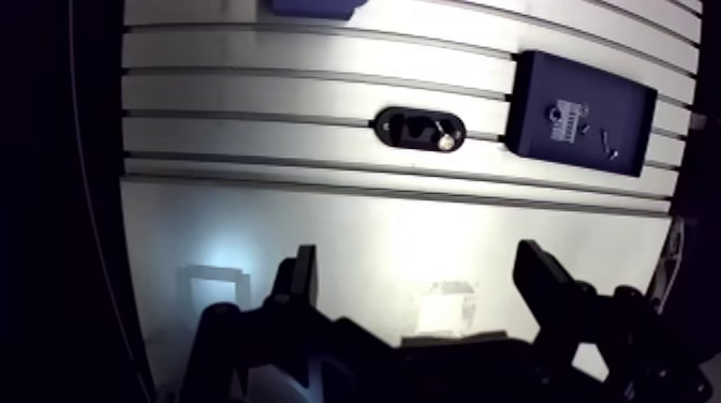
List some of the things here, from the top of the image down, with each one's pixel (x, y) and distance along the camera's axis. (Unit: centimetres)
dark blue tray: [563, 110]; 44.7 cm
black oval plastic part: [406, 128]; 44.0 cm
metal screw: [446, 142]; 44.0 cm

